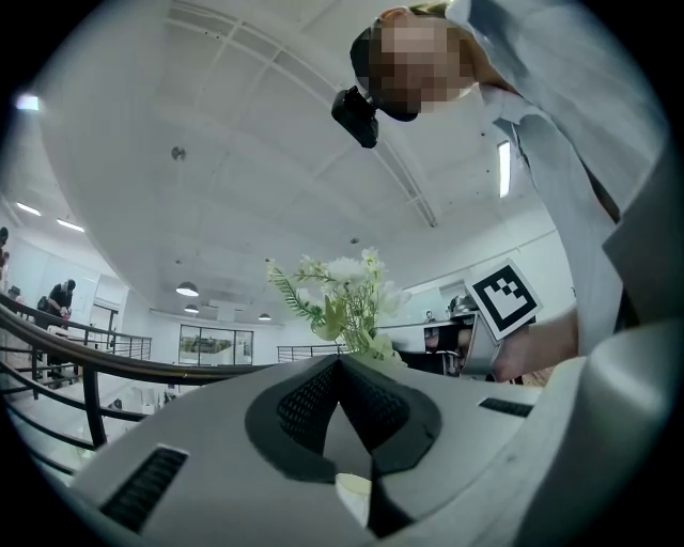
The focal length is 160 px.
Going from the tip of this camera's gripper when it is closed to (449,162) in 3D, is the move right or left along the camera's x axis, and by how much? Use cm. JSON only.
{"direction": "right", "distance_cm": 182.7}

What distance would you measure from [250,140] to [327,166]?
1.23 m

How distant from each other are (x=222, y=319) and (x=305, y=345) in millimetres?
3218

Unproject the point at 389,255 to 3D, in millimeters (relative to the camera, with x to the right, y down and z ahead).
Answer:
(1263, -478, 4257)

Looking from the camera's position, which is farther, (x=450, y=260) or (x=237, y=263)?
(x=237, y=263)

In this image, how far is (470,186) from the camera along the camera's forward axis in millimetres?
2579

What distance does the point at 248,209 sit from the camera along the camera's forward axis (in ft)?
9.37

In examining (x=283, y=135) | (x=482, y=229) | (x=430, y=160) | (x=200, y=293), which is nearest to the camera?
(x=283, y=135)

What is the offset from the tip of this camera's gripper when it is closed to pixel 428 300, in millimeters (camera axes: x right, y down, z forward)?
(2764, 838, 4755)

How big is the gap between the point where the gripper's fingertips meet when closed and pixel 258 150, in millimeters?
2851

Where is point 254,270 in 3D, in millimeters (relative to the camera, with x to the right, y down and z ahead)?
(-2777, -84, 4724)

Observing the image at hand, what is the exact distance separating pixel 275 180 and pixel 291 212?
0.80m

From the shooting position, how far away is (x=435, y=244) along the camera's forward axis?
140.50 inches

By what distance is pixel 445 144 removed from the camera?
186.8cm

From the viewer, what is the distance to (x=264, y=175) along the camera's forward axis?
2.28 metres

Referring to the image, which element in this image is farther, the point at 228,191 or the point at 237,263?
the point at 237,263

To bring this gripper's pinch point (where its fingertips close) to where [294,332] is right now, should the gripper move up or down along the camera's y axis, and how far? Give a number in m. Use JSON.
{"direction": "down", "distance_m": 2.361}

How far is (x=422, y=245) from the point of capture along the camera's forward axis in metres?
3.76

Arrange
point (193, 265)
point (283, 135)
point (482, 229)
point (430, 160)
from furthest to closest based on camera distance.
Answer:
1. point (193, 265)
2. point (482, 229)
3. point (430, 160)
4. point (283, 135)

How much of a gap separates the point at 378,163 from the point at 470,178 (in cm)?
192.7

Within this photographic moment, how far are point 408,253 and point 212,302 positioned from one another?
21.636 ft

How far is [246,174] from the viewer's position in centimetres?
218.0

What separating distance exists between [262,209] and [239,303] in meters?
4.44

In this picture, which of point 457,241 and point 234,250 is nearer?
point 457,241

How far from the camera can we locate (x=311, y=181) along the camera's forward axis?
2.54 meters

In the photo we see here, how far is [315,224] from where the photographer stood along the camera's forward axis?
3.58 m

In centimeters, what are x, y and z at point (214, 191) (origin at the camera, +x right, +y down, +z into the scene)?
(-231.6, -147.6, 226.6)
